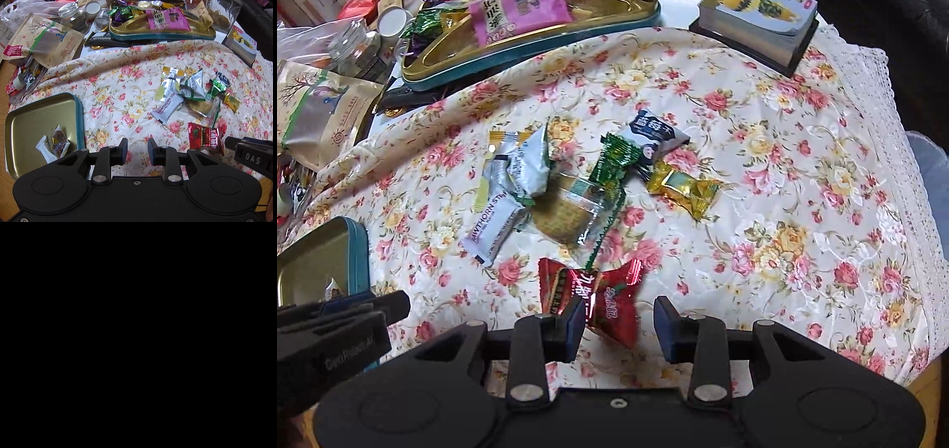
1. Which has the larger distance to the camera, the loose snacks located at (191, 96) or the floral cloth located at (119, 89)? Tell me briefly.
Looks like the floral cloth.
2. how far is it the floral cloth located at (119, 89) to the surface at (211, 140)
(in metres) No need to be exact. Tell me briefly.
Roughly 0.21 m.
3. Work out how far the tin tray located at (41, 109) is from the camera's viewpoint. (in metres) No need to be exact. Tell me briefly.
Estimated at 0.27 m.
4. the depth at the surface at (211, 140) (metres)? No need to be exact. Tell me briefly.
It's roughly 0.19 m from the lens.
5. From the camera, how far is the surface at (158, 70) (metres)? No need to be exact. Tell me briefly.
Looks like 0.28 m.
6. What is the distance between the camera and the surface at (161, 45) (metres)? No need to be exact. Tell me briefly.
Maybe 0.25 m.
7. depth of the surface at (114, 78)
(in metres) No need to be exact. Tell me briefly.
The surface at (114, 78) sits about 0.28 m away.
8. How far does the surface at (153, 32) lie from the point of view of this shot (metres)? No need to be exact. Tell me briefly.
It's about 0.25 m away.
